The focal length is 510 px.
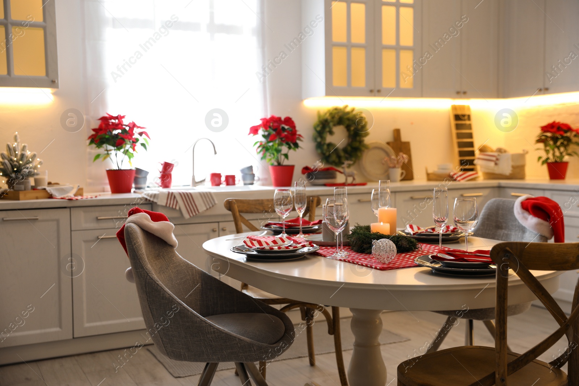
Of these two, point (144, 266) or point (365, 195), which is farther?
point (365, 195)

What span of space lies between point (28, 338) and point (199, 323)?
1768 mm

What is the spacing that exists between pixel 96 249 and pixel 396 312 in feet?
6.82

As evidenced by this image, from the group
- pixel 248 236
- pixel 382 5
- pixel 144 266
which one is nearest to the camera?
pixel 144 266

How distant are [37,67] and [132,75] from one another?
0.65 metres

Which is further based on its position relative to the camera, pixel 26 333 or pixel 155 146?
pixel 155 146

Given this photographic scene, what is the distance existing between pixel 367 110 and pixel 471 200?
2.74 metres

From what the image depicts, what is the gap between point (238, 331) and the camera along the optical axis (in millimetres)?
1640

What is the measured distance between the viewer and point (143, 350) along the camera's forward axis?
298cm

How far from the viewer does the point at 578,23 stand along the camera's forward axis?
3855 mm

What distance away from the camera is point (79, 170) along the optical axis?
133 inches

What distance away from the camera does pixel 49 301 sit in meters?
2.80

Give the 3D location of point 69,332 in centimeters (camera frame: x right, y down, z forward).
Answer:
(-122, 77, 284)

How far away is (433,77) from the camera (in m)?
4.10

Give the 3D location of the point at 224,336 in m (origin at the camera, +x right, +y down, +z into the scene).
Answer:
(-0.19, 0.42, 1.49)

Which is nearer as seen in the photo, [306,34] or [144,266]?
[144,266]

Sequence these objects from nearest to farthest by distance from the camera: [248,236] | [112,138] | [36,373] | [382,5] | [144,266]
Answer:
[144,266]
[248,236]
[36,373]
[112,138]
[382,5]

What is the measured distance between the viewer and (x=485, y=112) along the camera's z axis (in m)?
4.69

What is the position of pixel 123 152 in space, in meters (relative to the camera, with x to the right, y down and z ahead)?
(-1.08, -0.26, 3.31)

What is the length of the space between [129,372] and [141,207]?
0.90 m

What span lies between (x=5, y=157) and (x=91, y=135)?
1.65 feet

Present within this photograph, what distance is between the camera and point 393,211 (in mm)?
1882

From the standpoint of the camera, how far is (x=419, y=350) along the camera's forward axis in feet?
9.44
